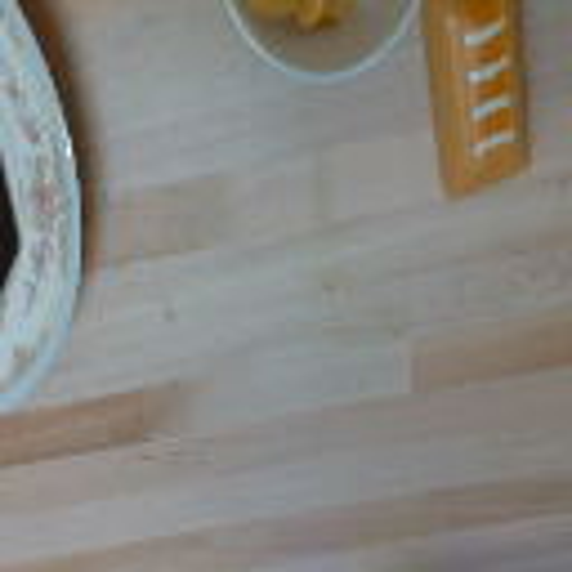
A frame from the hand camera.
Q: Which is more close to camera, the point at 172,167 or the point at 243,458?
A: point at 172,167
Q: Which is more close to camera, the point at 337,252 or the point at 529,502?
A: point at 337,252
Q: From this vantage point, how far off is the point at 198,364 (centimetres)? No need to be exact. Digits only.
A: 38
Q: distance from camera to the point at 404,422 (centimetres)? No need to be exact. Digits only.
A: 40
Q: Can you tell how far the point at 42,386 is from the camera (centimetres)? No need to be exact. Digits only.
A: 38
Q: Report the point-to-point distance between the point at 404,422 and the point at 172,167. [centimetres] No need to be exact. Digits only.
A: 21
